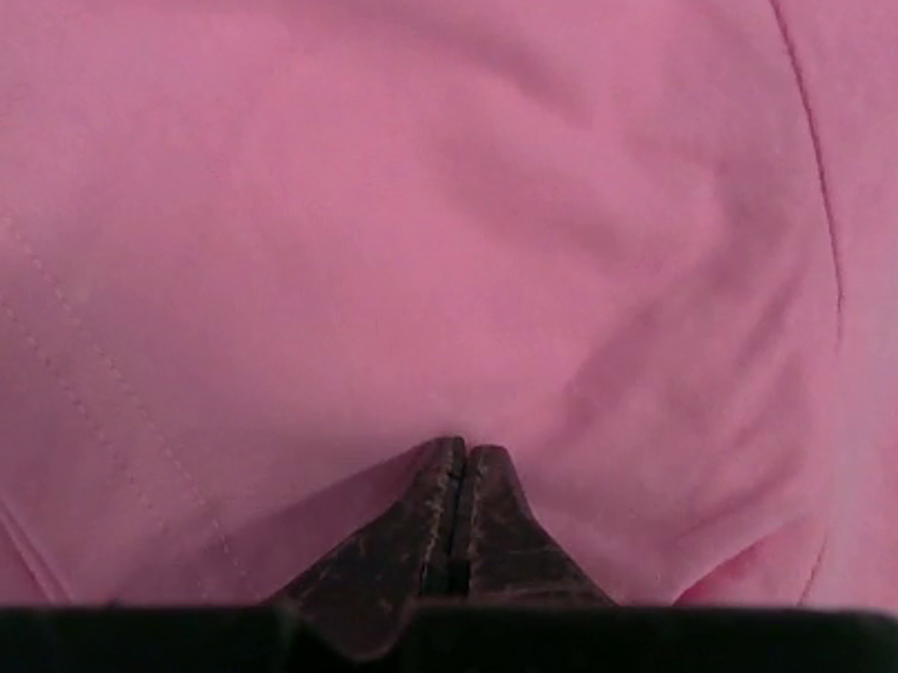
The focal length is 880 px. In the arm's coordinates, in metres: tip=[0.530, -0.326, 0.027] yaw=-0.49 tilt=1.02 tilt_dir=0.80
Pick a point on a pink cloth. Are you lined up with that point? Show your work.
Pink cloth: pixel (254, 158)
Going straight down, the gripper lands at: (456, 462)
Gap right in the picture ≈ -0.036 m
Gap up in the picture ≈ 0.050 m
Picture right, in the arm's axes = (cos(yaw), sin(yaw)) = (cos(-0.49), sin(-0.49)) = (0.882, -0.471)
Picture up, in the arm's axes = (-sin(yaw), cos(yaw)) = (0.471, 0.882)
Move = gap right × picture right + gap up × picture up = -0.036 × (0.882, -0.471) + 0.050 × (0.471, 0.882) = (-0.008, 0.061) m
Goal = tip + move = (0.530, -0.326) + (-0.008, 0.061) = (0.522, -0.265) m
Length of the move = √((-0.008)² + 0.061²) = 0.062 m
Lined up (within 0.02 m)? 0.062 ≥ 0.02, so no
